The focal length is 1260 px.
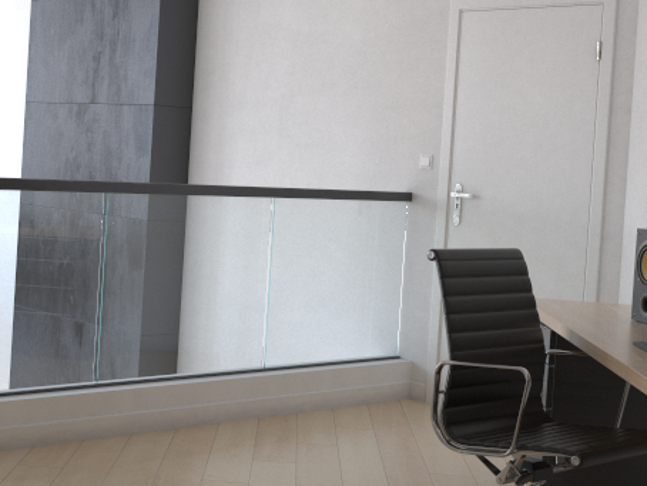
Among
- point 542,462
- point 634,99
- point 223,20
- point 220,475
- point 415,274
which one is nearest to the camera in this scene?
point 542,462

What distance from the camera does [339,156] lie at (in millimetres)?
7232

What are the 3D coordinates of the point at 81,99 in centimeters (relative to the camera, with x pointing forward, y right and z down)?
(844, -164, -98)

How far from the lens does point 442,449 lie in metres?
5.72

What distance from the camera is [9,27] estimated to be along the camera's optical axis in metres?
9.68

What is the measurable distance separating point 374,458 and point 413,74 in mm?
2312

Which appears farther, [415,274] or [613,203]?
[415,274]

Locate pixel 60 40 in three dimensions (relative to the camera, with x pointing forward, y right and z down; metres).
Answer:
(8.63, -1.83, -1.41)

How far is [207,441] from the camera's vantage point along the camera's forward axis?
18.1ft

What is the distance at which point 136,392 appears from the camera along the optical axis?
18.2ft

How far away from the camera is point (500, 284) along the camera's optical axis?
13.9ft

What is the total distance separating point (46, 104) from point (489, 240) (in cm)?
370

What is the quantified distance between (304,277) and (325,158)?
1158mm

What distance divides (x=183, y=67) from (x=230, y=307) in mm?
2521

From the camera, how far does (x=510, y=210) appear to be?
6.43m

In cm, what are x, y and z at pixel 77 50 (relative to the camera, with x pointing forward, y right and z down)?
(848, -168, -131)

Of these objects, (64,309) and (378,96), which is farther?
(378,96)

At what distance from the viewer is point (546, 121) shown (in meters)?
6.28

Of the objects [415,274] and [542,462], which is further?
[415,274]

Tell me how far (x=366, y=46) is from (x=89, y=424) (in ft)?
9.30

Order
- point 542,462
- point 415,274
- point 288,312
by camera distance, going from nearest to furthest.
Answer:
point 542,462 → point 288,312 → point 415,274

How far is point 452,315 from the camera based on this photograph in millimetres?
4013

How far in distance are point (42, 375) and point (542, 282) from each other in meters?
2.49
